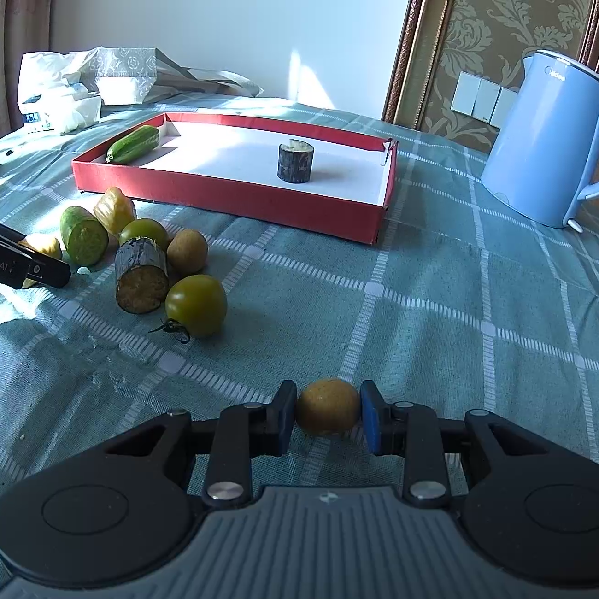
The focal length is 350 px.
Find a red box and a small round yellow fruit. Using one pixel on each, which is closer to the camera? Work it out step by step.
Red box: at (224, 146), depth ≈ 37.5 cm
Small round yellow fruit: at (329, 406), depth ≈ 13.0 cm
Comparison: 13.0 < 37.5
Answer: small round yellow fruit
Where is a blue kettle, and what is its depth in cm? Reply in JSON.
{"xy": [541, 163], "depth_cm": 35.4}
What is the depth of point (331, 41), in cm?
61.7
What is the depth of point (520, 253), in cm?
31.8
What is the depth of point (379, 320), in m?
0.22
